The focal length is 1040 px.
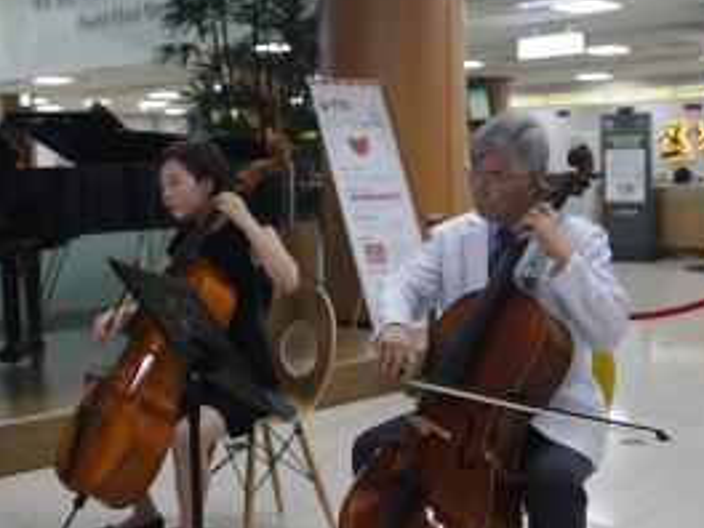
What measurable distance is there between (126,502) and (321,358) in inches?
31.0

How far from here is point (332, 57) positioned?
7096mm

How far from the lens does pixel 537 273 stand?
248cm

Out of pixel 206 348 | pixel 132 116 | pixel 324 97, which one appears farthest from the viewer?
pixel 132 116

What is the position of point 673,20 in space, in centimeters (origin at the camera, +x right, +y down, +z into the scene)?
(395, -300, 1293)

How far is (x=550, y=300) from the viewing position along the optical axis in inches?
96.7

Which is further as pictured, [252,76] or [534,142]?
[252,76]

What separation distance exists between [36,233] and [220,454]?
59.6 inches

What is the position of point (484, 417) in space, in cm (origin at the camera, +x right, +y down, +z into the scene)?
(28, 32, 221)

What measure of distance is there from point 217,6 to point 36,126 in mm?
2364

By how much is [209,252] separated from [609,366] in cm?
119

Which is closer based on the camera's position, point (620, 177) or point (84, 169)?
point (84, 169)

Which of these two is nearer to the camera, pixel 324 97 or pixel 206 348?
pixel 206 348

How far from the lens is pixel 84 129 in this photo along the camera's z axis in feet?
18.0

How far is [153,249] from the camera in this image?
688cm

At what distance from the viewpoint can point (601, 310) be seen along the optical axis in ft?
7.88

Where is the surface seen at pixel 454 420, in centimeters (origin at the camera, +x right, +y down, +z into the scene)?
(22, 34, 225)

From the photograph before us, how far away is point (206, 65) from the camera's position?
7.52 metres

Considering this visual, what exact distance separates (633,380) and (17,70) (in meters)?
9.70

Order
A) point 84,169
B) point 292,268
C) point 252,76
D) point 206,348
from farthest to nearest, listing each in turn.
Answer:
point 252,76 → point 84,169 → point 292,268 → point 206,348

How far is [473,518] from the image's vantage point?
7.09 feet

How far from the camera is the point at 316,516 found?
373 cm

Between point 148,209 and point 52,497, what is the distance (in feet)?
6.07
